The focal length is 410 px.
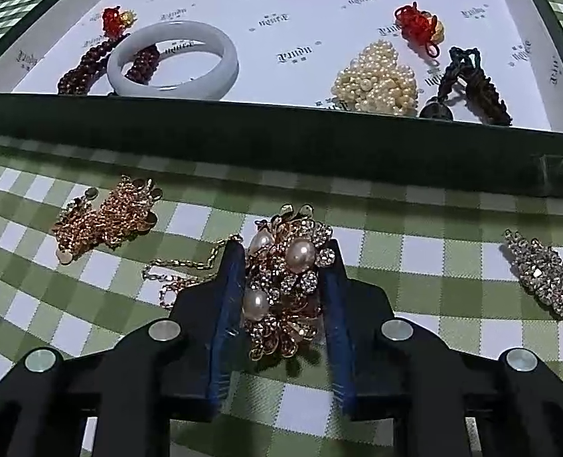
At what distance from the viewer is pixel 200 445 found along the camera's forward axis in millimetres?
110

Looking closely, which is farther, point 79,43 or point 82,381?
point 79,43

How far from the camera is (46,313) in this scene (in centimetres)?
13.9

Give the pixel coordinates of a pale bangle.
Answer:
[172,60]

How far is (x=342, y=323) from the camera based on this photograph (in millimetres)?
84

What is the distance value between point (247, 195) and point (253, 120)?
0.032 metres

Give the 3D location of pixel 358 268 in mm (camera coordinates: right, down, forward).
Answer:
(25, 14, 136)

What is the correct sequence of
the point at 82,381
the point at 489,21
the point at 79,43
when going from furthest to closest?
the point at 79,43, the point at 489,21, the point at 82,381

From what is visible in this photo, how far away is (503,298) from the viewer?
121 millimetres

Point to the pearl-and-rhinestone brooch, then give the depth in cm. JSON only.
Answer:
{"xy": [285, 288], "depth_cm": 11.5}

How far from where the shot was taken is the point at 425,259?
0.134m

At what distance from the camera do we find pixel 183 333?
0.263ft

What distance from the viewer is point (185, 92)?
0.179 m

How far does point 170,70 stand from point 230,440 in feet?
0.605

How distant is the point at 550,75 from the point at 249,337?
172 millimetres

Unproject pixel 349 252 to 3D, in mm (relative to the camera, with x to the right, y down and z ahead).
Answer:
(23, 8, 139)

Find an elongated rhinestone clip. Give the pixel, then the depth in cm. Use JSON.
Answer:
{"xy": [544, 278], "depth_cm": 11.8}

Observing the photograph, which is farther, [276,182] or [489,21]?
[489,21]

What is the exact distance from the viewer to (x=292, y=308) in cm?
11.6

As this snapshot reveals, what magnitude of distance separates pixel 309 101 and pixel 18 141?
16.7cm
